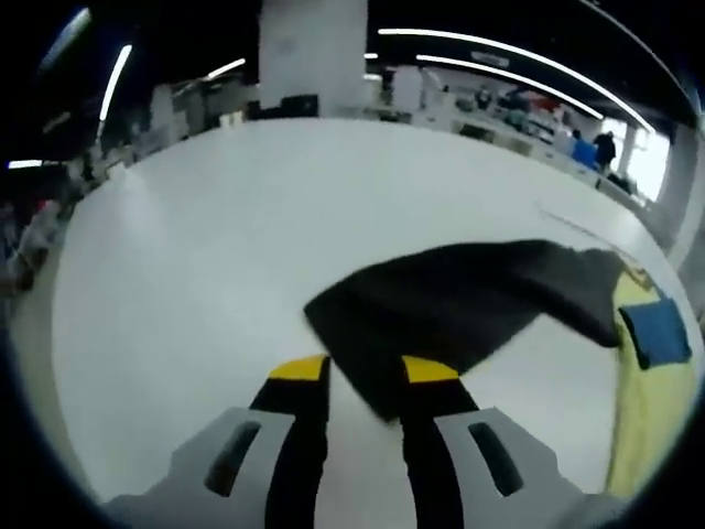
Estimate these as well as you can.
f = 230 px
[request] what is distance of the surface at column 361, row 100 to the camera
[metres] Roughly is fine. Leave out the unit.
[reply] 1.96
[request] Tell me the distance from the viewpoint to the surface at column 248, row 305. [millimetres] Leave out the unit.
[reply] 154
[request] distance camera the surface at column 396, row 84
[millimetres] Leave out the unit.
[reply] 1725
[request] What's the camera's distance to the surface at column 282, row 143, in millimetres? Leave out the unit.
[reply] 558
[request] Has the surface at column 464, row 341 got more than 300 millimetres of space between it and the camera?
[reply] Nope
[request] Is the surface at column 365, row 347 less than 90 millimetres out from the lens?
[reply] Nope
